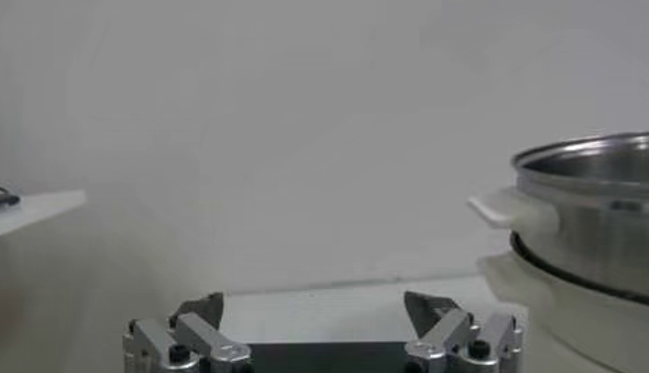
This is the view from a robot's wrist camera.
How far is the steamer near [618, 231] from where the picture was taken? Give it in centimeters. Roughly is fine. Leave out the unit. 28
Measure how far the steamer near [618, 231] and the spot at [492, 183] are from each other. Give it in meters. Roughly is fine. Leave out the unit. 0.42
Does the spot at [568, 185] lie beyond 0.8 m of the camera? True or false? False.
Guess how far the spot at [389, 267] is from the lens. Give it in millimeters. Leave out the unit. 721
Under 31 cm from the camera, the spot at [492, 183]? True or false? False.
